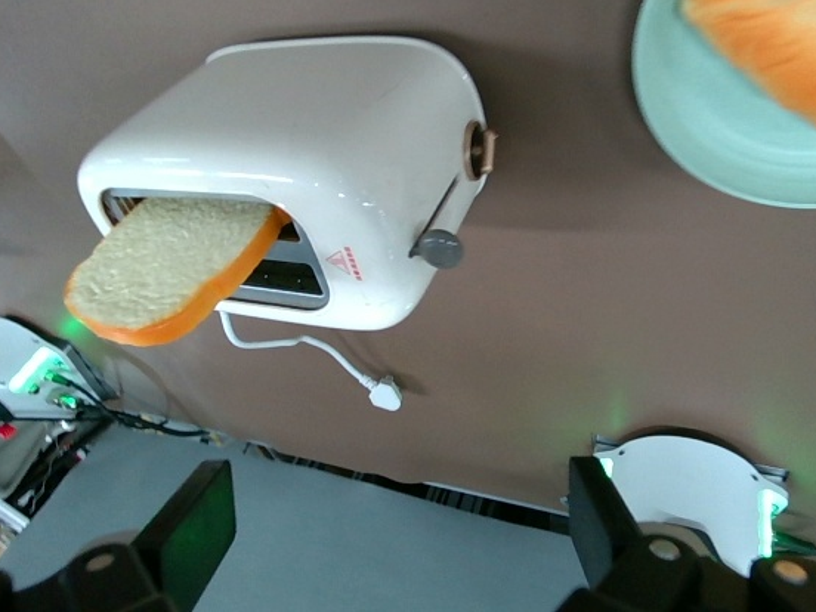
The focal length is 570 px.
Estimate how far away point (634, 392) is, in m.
0.550
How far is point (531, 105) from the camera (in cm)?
38.8
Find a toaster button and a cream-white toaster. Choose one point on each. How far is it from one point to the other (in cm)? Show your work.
Toaster button: pixel (441, 247), depth ≈ 29.6 cm
Cream-white toaster: pixel (318, 126), depth ≈ 29.6 cm
Offset in the image plane ≈ 9.0 cm
Depth offset = 29.6 - 29.6 = 0.0 cm
Total distance = sqrt(offset in the image plane^2 + depth offset^2) = sqrt(9.0^2 + 0.0^2) = 9.0 cm
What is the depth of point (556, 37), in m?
0.352
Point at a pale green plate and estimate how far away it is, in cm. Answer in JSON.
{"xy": [686, 95], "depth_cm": 34.1}
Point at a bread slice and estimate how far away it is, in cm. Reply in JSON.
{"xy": [169, 266], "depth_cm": 30.0}
